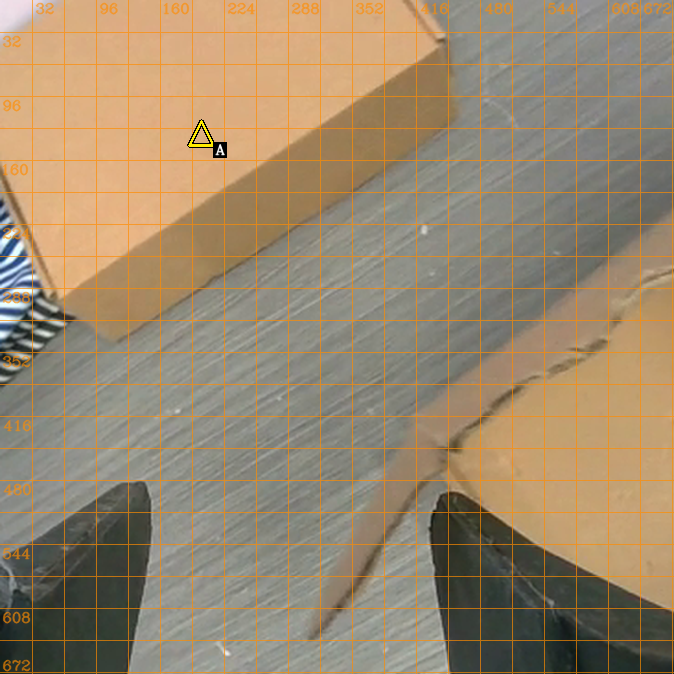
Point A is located 313 millimeters from the end effector's fingertips.
